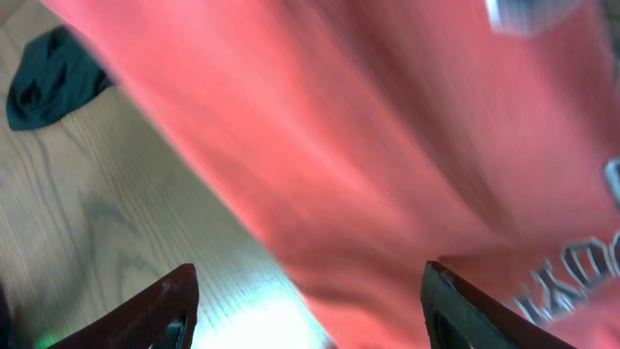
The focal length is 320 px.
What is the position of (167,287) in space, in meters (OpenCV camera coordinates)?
(-0.034, 0.028, 0.076)

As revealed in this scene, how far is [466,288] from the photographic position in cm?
7.4

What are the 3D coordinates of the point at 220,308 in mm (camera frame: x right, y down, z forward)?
(-84, 132, 304)

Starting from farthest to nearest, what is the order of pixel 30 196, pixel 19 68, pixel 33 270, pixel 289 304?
pixel 19 68, pixel 30 196, pixel 33 270, pixel 289 304

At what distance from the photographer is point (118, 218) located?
375 mm

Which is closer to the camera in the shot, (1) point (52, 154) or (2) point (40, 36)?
(1) point (52, 154)

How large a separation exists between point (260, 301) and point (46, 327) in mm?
272

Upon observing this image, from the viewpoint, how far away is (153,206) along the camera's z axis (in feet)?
1.196

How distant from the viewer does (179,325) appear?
0.083m

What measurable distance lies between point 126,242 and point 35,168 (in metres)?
0.220

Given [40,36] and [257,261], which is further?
[40,36]

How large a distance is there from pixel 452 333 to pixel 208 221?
29.4 cm

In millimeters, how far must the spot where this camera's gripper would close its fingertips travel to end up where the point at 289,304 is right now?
210

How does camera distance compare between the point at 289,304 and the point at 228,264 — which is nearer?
the point at 289,304

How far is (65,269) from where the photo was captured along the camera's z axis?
0.376 m

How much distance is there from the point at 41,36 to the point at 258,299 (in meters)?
0.570

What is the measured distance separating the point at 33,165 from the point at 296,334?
0.451m

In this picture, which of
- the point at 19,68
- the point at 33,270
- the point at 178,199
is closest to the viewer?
the point at 178,199

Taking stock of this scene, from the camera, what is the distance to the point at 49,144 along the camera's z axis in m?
0.453

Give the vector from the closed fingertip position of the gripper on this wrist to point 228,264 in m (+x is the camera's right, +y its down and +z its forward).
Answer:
(-0.079, 0.057, 0.221)

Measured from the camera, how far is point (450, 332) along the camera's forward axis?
0.263ft

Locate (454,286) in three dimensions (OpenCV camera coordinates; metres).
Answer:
(0.036, 0.027, 0.075)

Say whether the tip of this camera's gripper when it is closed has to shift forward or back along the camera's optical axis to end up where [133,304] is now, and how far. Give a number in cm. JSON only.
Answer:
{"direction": "back", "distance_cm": 2.7}

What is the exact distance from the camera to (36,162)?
450 mm

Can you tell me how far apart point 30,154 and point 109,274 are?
25.5cm

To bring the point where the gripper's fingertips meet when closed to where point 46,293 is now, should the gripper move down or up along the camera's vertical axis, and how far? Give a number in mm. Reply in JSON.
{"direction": "down", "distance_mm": 110}

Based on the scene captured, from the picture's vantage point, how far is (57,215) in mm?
407
